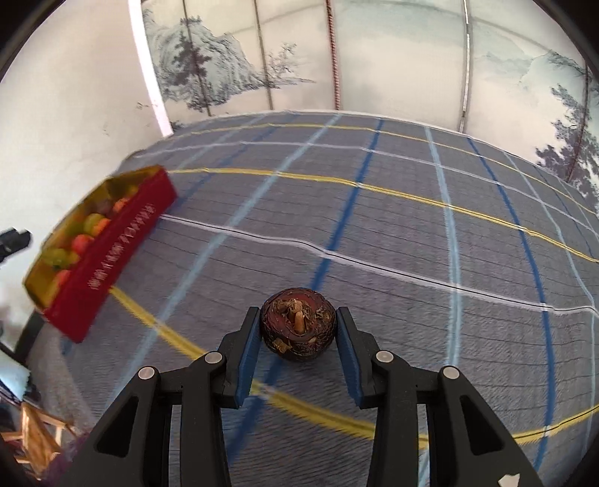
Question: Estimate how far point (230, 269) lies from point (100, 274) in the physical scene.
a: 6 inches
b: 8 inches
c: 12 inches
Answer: a

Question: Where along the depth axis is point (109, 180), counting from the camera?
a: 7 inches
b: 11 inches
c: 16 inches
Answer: b

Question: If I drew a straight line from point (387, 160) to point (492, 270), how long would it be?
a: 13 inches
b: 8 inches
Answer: b

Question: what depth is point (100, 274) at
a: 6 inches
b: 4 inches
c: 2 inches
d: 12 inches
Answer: a

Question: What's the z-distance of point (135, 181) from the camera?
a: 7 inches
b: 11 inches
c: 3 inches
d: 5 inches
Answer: b

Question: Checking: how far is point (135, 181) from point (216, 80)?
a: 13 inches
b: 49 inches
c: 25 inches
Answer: b

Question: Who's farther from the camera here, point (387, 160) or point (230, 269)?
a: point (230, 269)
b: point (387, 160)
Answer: b

